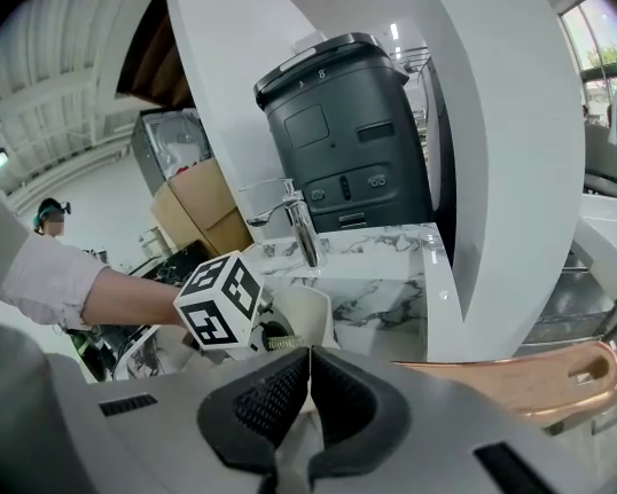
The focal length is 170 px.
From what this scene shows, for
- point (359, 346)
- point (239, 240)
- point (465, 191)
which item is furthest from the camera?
point (239, 240)

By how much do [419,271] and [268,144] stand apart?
95.9 centimetres

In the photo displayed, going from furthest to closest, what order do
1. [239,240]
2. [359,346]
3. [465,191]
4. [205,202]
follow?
[239,240], [205,202], [465,191], [359,346]

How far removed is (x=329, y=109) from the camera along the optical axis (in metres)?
0.505

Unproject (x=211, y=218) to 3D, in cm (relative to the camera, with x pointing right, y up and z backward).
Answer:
(-43.3, 13.4, -72.2)

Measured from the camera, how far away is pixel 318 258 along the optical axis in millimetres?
337

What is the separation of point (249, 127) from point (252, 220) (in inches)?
32.68

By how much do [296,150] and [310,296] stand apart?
567 mm

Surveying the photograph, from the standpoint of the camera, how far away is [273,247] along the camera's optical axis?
0.450 m

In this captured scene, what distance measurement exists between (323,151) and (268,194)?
39.7cm

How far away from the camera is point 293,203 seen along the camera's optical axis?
286 mm

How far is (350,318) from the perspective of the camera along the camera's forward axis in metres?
0.320

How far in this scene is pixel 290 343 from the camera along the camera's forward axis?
0.696 ft

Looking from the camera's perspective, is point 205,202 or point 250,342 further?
point 205,202

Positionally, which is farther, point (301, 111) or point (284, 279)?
point (301, 111)

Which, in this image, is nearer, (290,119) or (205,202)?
(290,119)

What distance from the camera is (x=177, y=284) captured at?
648mm

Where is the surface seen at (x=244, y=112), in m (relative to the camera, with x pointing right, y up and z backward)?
(-0.318, 0.683, -0.743)

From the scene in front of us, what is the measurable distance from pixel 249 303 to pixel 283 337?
0.083m

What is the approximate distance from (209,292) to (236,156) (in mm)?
777

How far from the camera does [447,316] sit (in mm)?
115

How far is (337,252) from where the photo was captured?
1.179 feet

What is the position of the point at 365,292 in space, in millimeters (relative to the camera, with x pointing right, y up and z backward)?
(95, -76, -274)
